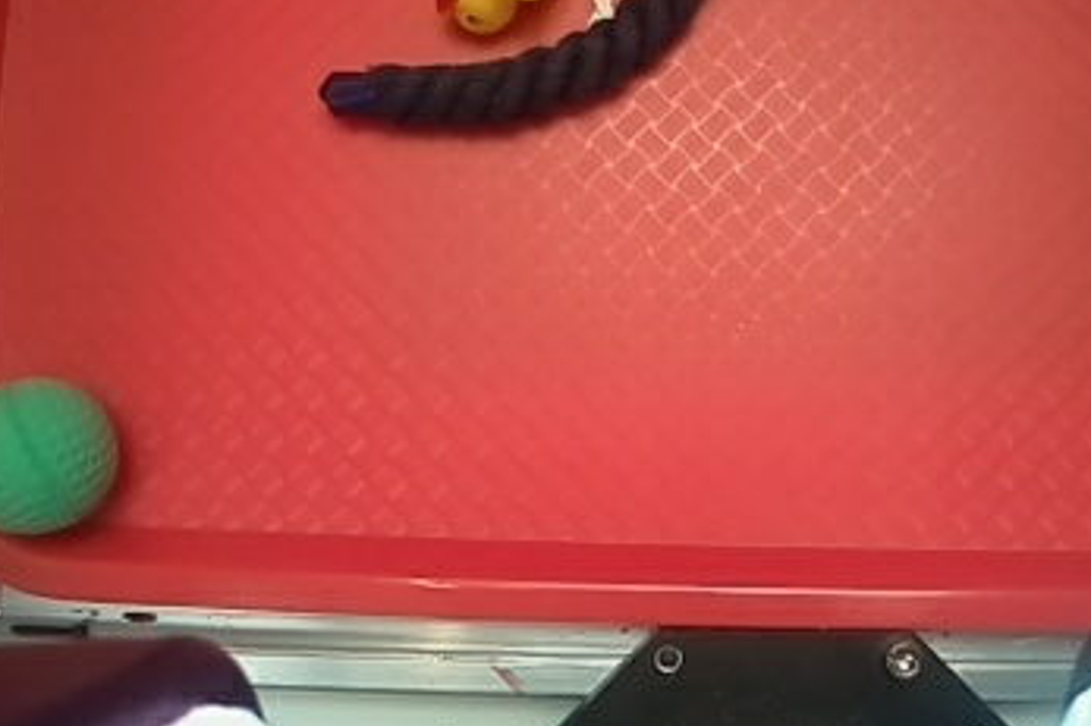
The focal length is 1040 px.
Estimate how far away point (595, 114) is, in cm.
29.9
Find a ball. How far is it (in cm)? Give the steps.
Location: (36, 454)
Edges: (33, 378), (33, 535)
Apparent span = 535 - 378 = 157 px
True span ≈ 4.3 cm
Distance from the camera = focal length × true span / apparent span = 1040 × 4.3 / 157 = 28.5 cm
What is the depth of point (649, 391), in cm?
29.2
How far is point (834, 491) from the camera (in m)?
0.29
